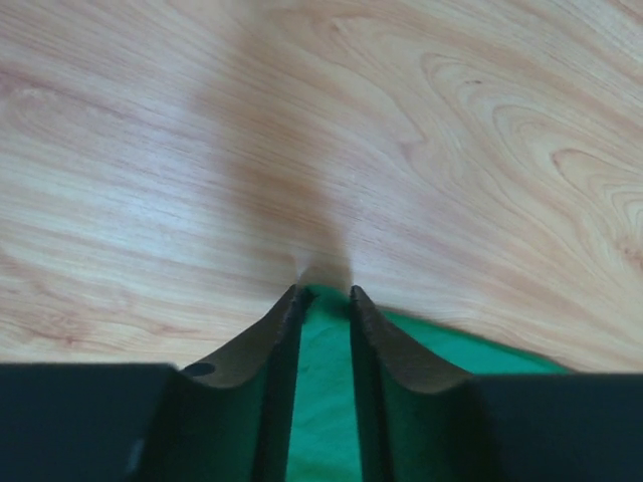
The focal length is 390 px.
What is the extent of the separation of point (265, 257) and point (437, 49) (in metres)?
0.089

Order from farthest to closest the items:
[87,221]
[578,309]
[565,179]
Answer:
[578,309] > [565,179] > [87,221]

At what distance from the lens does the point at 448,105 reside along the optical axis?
0.422 feet

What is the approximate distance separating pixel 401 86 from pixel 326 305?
0.276 feet

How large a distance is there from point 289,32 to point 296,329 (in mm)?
90

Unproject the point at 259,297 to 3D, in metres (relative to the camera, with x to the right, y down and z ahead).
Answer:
(-0.026, 0.021, 0.151)

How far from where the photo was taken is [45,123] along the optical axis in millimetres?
111

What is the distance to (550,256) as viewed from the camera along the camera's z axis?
6.52 inches

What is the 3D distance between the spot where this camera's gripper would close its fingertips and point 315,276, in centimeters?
0.9

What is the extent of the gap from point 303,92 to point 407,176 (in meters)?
0.045

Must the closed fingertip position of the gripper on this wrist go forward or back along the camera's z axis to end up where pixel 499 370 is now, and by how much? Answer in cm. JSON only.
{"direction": "forward", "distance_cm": 4.1}

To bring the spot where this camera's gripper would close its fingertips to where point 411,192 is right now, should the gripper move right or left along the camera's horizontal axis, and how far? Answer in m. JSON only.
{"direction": "right", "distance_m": 0.031}

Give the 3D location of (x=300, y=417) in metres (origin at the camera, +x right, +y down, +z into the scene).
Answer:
(-0.013, 0.081, 0.182)

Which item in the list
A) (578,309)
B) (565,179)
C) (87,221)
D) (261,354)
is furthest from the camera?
(578,309)

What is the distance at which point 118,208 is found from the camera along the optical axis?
0.126 m

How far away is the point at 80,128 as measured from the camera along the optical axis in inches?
4.47

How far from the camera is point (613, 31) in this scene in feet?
0.414

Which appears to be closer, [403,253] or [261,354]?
[261,354]

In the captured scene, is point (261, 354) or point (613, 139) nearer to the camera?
point (261, 354)

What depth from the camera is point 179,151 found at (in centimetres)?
12.1

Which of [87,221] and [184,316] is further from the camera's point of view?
[184,316]

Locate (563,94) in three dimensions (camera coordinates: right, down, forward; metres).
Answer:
(0.081, -0.051, 0.133)

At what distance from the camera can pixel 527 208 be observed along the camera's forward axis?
0.499 ft

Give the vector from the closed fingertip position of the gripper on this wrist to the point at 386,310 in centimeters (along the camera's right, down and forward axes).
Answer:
(2.5, 0.8, 1.5)

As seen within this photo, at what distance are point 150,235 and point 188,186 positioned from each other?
0.022 m

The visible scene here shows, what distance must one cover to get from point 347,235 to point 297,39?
0.066 metres

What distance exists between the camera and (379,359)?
80mm
